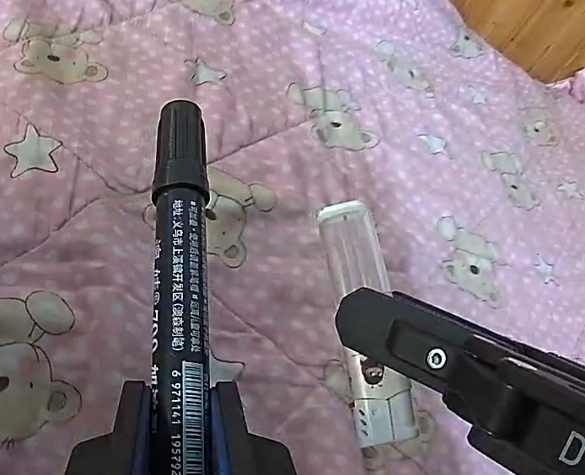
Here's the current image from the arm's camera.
1. Say the depth of the black marker at (178, 281).
A: 8.1 cm B: 12.4 cm
B
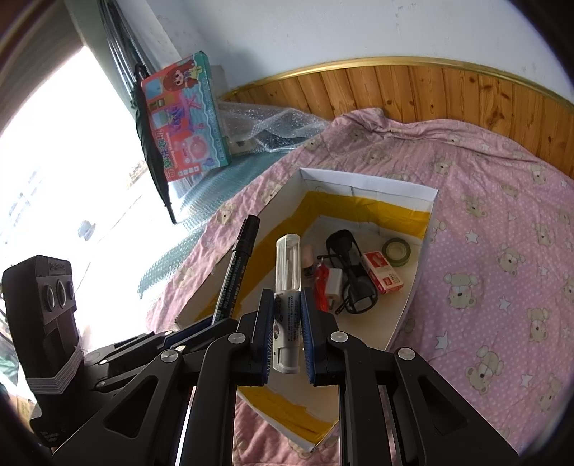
2. Say the depth of the tube at (287, 265).
A: 27.6 cm B: 54.8 cm C: 13.9 cm D: 7.0 cm
C
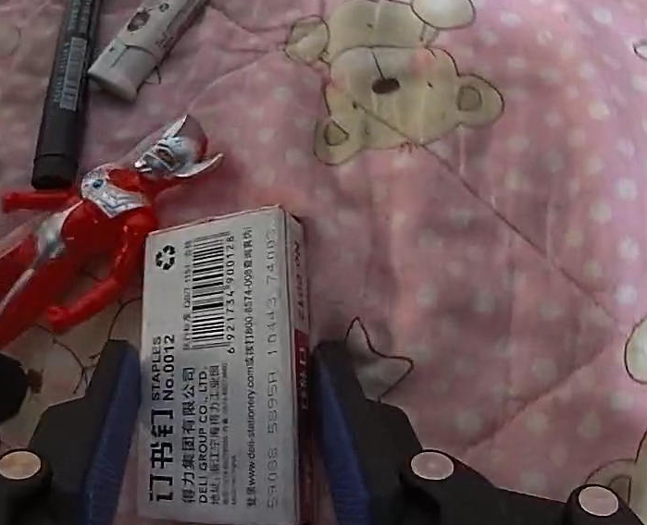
3. Say the depth of the point at (125, 384).
A: 10.6 cm B: 6.9 cm
A
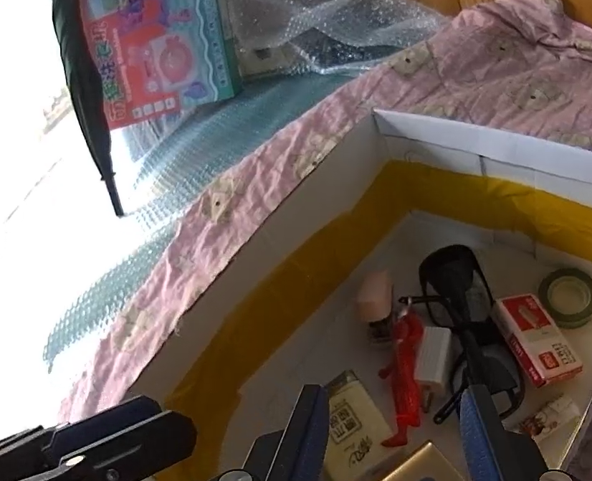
4. Say the depth of the box at (511, 152).
A: 51.9 cm B: 26.0 cm
B
